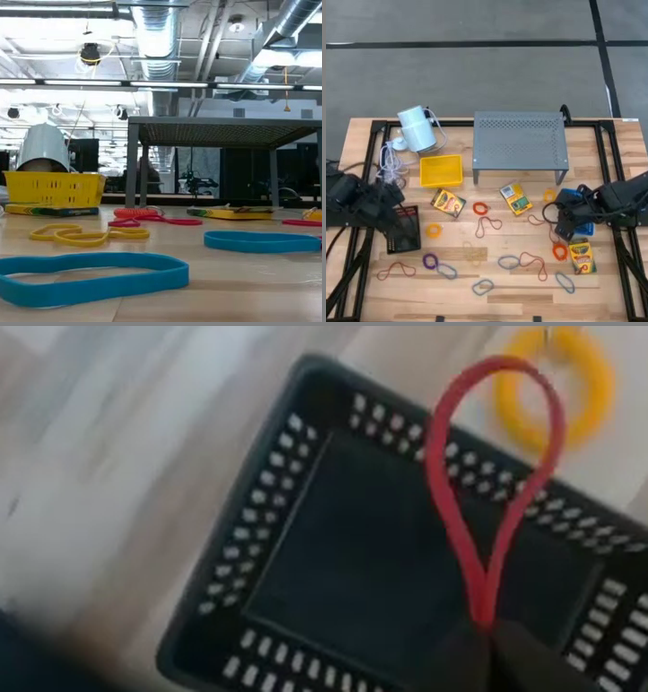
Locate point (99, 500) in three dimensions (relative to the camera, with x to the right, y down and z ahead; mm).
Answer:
(-84, -3, 257)

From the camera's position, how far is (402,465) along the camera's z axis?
24.8cm

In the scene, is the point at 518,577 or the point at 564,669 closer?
the point at 564,669

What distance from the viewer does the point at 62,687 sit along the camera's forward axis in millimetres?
238

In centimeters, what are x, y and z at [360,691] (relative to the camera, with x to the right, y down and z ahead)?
(1.5, 7.1, 24.0)

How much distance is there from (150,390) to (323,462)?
0.070 metres

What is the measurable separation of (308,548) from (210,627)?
0.162 feet

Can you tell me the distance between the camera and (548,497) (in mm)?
206

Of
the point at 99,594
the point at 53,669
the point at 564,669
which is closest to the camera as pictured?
the point at 564,669

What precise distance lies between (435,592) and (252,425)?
0.098 metres

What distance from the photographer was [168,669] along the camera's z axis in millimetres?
206

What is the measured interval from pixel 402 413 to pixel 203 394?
0.088m

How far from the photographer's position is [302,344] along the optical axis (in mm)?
250

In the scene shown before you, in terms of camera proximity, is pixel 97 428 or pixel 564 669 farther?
pixel 97 428

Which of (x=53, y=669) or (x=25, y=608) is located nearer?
(x=53, y=669)

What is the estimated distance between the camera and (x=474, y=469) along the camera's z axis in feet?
0.716

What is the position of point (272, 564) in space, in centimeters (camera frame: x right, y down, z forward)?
(-1.9, 2.2, 25.2)

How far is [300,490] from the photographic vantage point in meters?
0.250

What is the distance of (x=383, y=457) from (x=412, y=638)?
7.4 cm

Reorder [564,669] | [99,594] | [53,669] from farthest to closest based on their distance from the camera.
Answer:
[99,594] → [53,669] → [564,669]

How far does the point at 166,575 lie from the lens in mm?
258

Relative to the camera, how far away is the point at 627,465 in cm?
24.5

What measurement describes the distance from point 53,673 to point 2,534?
59 millimetres
